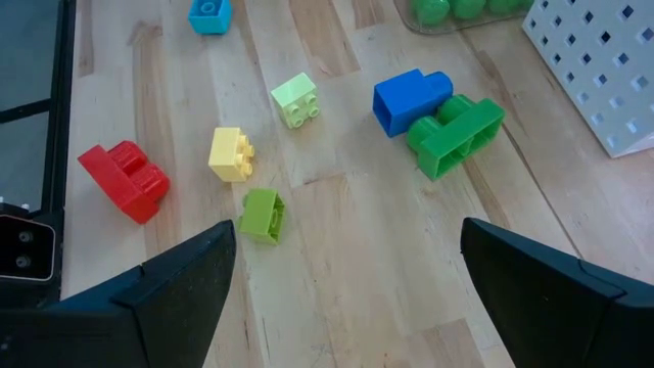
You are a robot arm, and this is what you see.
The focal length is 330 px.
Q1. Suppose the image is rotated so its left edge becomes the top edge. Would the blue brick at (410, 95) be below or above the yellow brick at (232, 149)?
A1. below

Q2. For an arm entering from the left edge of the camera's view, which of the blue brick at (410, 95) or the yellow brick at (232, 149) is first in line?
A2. the yellow brick

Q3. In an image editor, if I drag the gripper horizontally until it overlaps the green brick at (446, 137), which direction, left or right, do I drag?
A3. right

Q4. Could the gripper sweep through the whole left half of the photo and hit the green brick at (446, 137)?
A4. no

